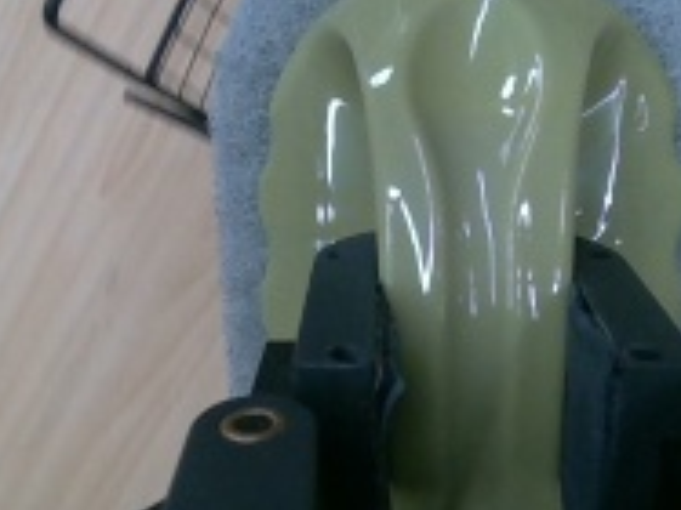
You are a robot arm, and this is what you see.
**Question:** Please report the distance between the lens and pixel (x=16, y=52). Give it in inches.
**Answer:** The depth is 14.8 inches.

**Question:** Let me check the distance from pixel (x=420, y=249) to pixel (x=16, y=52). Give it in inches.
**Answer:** Close to 13.5 inches.

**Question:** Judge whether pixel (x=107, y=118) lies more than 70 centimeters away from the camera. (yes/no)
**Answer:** no

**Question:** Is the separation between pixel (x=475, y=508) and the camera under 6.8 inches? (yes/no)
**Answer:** yes

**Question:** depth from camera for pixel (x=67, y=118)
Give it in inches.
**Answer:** Maybe 14.2 inches.

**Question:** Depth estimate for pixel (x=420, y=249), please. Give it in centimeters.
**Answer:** It's about 8.8 centimeters away.

